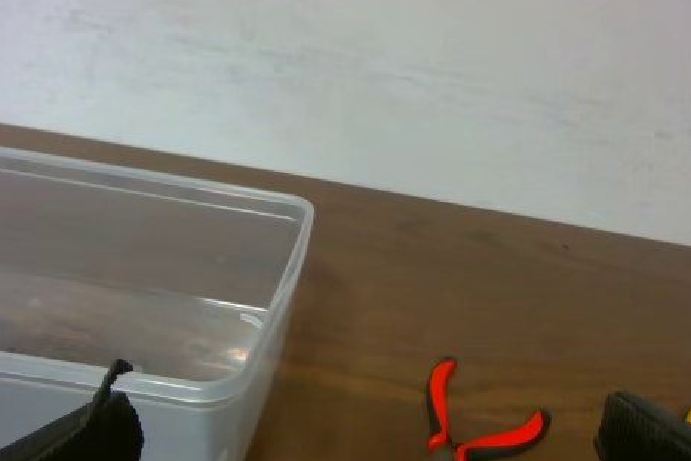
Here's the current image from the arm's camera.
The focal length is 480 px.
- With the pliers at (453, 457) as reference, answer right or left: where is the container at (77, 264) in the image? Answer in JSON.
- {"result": "left"}
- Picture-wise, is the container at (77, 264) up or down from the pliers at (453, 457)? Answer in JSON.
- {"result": "up"}
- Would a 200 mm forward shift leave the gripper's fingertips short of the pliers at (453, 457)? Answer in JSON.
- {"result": false}
